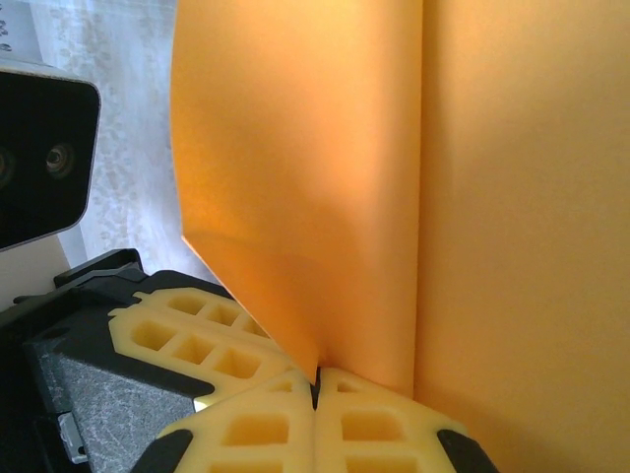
1. Estimate the camera's range to point (411, 204).
(A) 7 cm (B) 14 cm
A
2. Say the depth of point (288, 191).
(A) 13 cm (B) 8 cm (C) 4 cm (D) 23 cm
B
3. I want the one farther from the camera, point (137, 42) or point (88, 269).
(A) point (88, 269) (B) point (137, 42)
B
4. Guess how far point (312, 234) is from the lens.
(A) 42 cm (B) 24 cm (C) 8 cm (D) 14 cm
C
